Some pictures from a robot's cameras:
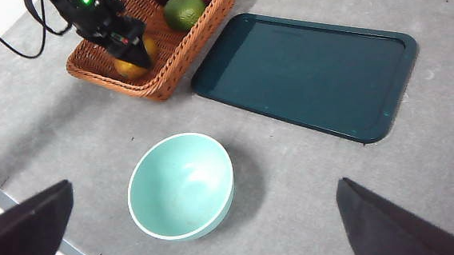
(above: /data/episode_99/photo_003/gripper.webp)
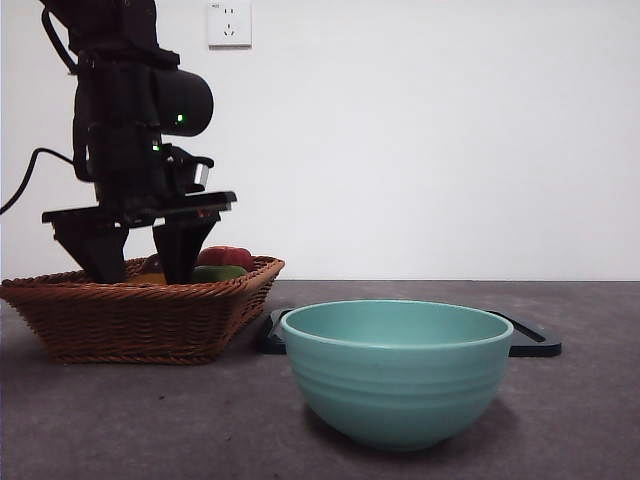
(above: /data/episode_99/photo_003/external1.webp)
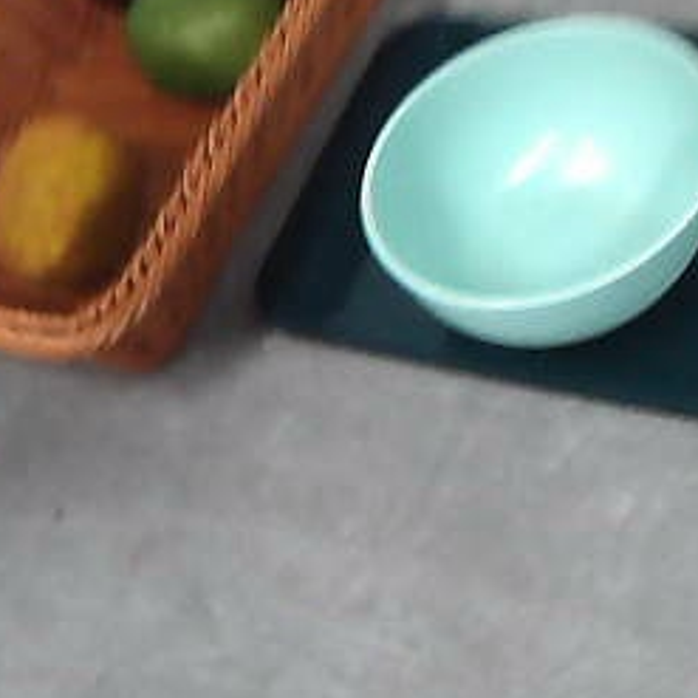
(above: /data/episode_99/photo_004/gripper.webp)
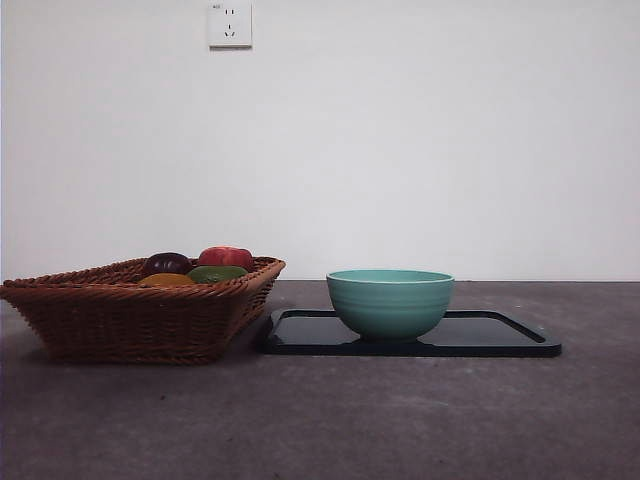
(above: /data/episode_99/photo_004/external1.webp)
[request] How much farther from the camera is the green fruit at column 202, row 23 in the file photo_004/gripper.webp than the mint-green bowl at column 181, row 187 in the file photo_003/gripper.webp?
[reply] 7.7 centimetres
